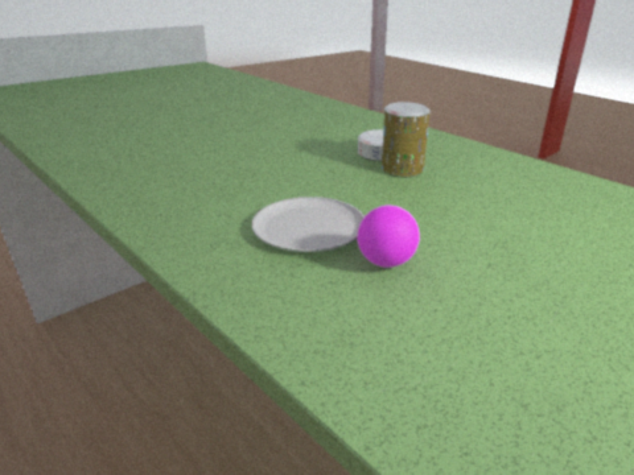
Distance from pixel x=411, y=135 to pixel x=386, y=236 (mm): 300
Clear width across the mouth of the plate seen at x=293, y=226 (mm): 147
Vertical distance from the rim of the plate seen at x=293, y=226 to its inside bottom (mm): 9
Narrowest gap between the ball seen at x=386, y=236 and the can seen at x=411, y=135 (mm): 229
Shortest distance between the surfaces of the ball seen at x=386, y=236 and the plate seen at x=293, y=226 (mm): 22
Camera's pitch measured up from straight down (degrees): 60
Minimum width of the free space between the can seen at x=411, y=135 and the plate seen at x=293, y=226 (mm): 149
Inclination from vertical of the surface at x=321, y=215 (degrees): 90
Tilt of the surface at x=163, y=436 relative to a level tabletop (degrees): 0
